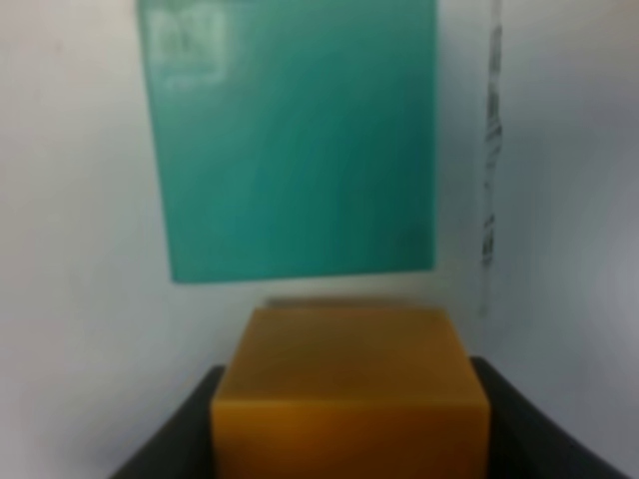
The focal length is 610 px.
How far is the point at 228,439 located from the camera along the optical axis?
0.110 metres

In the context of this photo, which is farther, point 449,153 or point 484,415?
point 449,153

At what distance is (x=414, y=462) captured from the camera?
4.42 inches

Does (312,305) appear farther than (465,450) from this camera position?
Yes

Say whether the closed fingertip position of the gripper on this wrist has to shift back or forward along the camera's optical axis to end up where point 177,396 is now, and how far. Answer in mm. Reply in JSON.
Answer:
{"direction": "forward", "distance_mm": 26}

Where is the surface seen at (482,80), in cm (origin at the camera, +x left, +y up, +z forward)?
(-3.4, 3.4, 12.9)

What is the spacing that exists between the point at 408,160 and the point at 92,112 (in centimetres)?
6.7

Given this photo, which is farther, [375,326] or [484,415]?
[375,326]

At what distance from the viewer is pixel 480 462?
112 mm

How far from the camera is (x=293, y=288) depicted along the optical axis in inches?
5.53

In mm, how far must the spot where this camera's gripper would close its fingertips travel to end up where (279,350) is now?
14

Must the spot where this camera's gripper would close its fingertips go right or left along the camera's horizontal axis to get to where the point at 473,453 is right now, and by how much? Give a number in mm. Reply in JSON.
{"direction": "right", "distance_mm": 25}

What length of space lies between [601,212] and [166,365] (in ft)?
0.348

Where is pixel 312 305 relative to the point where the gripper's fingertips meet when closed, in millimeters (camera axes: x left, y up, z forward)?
(5, 15, 22)

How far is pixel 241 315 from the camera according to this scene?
0.465 feet

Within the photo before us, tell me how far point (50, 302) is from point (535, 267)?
0.363ft

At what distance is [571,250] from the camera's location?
14.1 centimetres

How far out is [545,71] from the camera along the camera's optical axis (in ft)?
0.425

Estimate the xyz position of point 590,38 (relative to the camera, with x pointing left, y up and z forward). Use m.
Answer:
(-0.056, 0.042, 0.128)

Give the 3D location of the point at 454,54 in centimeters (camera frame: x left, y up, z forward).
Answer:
(-2.8, 3.9, 12.8)

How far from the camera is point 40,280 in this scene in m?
0.135

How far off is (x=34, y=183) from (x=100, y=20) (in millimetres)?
37

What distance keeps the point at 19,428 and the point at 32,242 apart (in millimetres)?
47

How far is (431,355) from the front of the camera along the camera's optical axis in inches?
4.84
